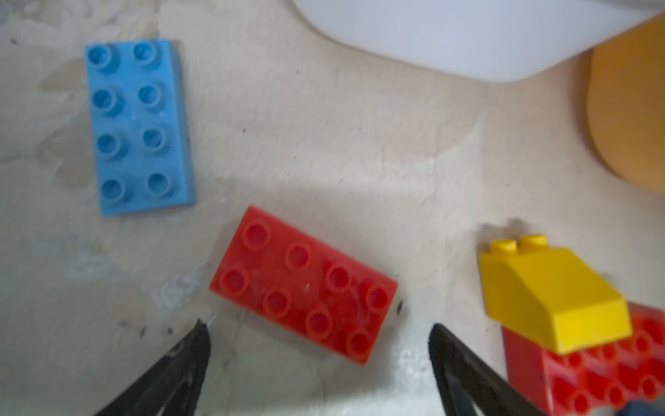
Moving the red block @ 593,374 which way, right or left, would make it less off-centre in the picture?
left
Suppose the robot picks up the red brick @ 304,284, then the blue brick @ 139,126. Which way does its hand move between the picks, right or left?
left
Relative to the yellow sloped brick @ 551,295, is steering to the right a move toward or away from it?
toward
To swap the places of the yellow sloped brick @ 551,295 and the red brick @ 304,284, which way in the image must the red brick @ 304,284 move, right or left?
right
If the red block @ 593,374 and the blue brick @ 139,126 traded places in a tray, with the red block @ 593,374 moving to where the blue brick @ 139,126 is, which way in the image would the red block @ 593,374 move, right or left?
left
